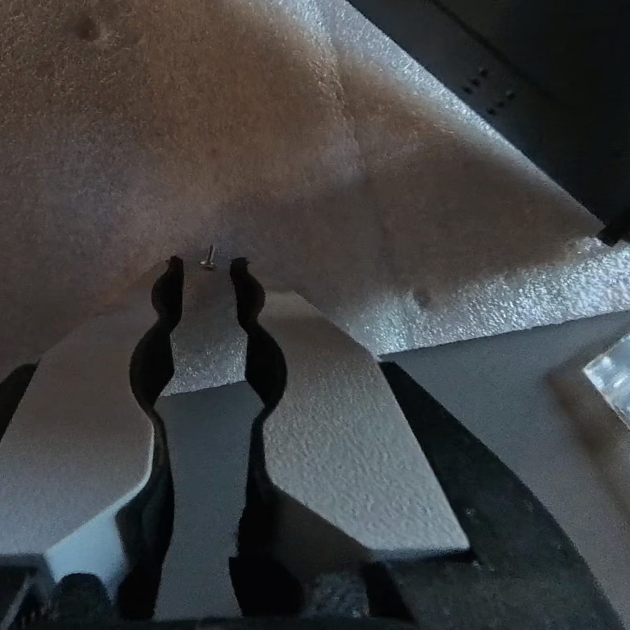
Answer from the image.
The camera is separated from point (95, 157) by 5.9 inches.
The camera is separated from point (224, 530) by 5.6 inches.
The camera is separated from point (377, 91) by 6.9 inches.
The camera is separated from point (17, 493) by 2.5 inches.
